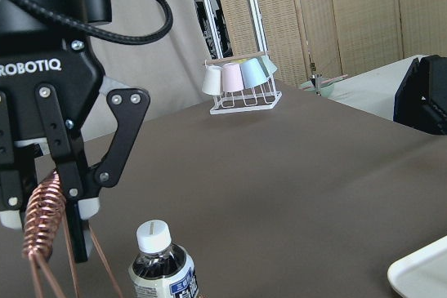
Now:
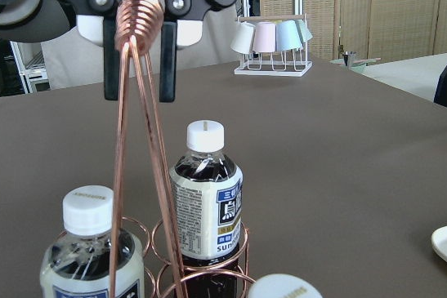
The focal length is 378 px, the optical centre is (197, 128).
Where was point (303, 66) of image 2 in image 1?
[273, 97]
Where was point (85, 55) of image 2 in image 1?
hidden
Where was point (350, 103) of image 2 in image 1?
[317, 133]
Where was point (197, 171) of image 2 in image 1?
[150, 269]
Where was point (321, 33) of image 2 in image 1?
[291, 54]
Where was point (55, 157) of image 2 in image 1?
hidden
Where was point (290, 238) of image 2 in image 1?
[264, 290]
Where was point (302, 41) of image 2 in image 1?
[268, 75]
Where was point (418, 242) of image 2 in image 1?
[378, 277]
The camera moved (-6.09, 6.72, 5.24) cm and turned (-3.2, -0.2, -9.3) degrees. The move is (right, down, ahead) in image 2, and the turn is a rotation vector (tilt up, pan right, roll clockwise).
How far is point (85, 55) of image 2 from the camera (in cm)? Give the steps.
Same point in image 1: hidden, so can't triangulate
Estimated depth ≈ 190.0 cm
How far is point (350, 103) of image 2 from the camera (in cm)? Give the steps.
Same point in image 1: (317, 133)
Lens distortion: small
With the camera's turn undone = (317, 133) rotated by (3.2, 0.2, 9.3) degrees = (318, 131)
Disparity in x = 318 − 350 = -32 px
Pixels from centre = 318 − 197 = 121 px
Depth = (focal length × move right − pixels from centre × move ahead) / disparity = (378 × (-6.09) − 121 × 5.24) / (-32) = (-2302.02 − 634.04) / (-32) = -2936.06 / (-32) = 91.8 cm
